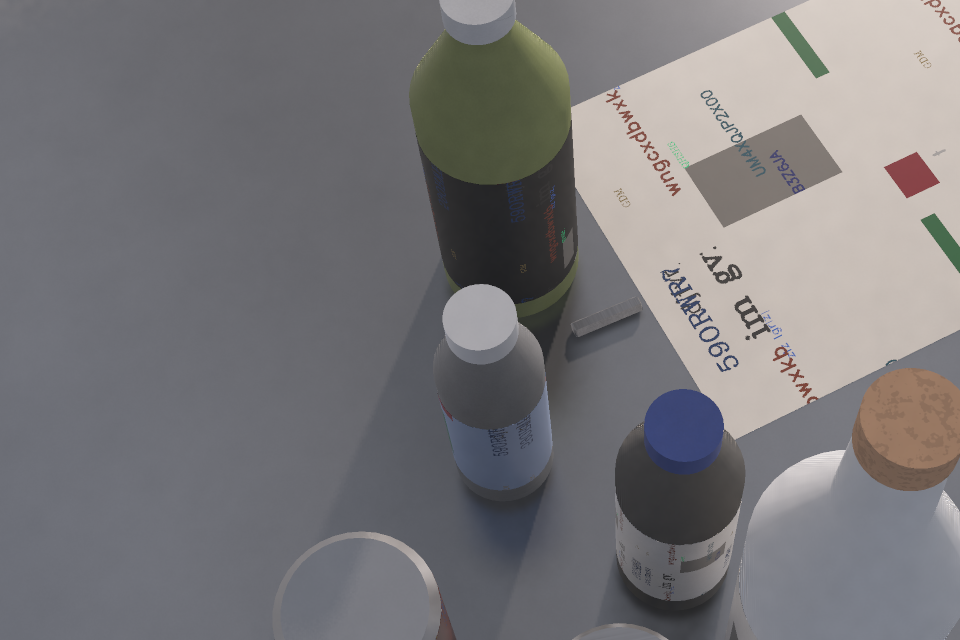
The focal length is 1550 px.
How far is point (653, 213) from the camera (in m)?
0.809
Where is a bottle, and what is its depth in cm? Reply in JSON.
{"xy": [677, 501], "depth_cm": 60.7}
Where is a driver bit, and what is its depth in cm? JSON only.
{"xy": [606, 316], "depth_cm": 77.6}
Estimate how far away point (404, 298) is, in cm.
79.9
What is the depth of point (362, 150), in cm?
84.2
